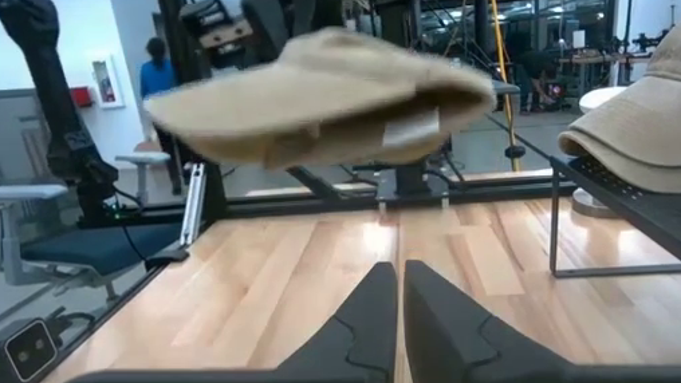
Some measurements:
Q1. Pixel (x=137, y=30) is how far from the camera?
A1. Around 4296 mm.

Q2. Pixel (x=624, y=32) is how far from the camera?
A2. Around 3950 mm.

Q3. Pixel (x=487, y=212) is how far from the camera?
A3. Around 695 mm.

Q4. Pixel (x=129, y=360) is how far from the camera?
A4. Around 421 mm.

Q5. Pixel (x=477, y=305) is how far from the camera?
A5. Around 77 mm.

Q6. Pixel (x=233, y=196) is how far from the camera?
A6. Around 871 mm.

Q7. From this vantage point, how far off is pixel (x=578, y=121)?
A7. Approximately 372 mm.

